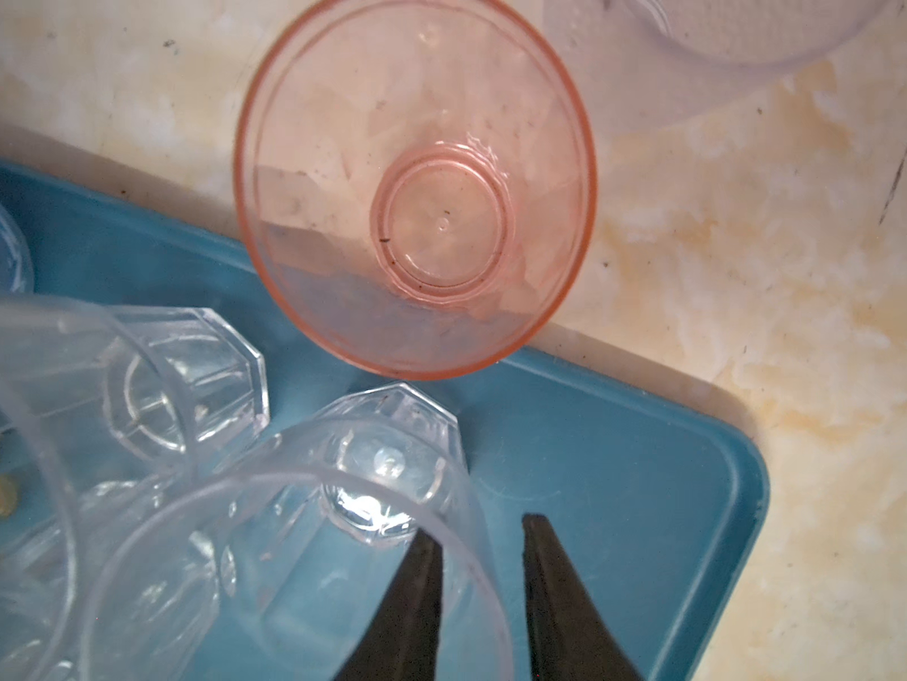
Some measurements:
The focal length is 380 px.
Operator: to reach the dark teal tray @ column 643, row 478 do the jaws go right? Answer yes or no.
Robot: yes
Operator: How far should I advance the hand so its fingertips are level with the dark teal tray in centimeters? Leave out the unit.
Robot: 6.5
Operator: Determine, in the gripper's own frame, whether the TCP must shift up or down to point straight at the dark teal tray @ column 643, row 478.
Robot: down
